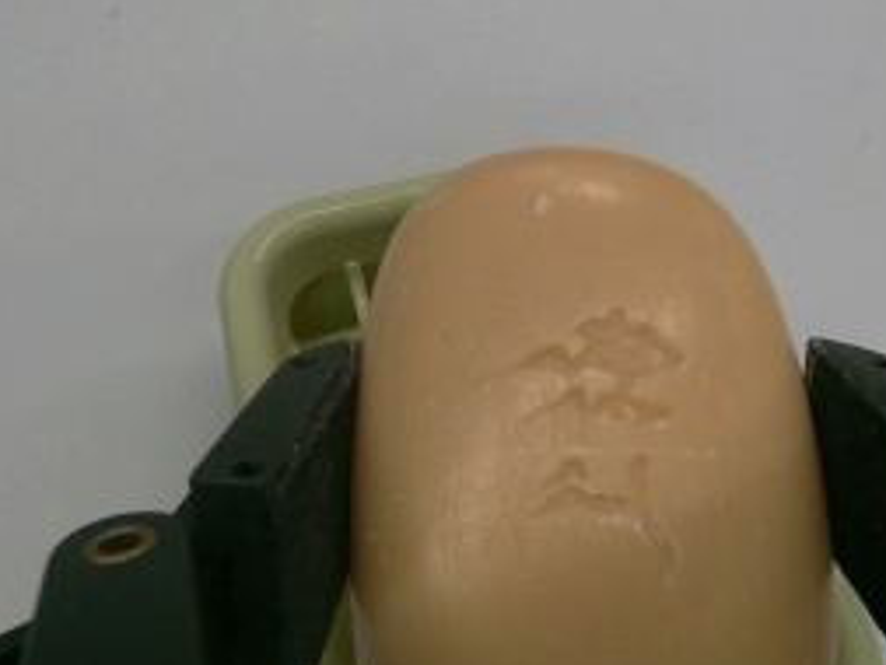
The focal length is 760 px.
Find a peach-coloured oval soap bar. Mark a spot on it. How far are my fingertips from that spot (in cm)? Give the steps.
Where the fingertips would meet: pixel (569, 400), depth ≈ 11.4 cm
Peach-coloured oval soap bar: pixel (593, 568), depth ≈ 7.3 cm
Forward = object depth - fingertip depth = 7.3 - 11.4 = -4.1 cm
Right of the fingertips ≈ -0.1 cm
Down from the fingertips ≈ 1.4 cm
Distance = √(forward² + right² + down²) = √((-4.1)² + (-0.1)² + 1.4²) = 4.3 cm
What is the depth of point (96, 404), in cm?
15.7
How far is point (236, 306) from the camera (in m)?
0.133
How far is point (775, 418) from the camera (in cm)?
8.4
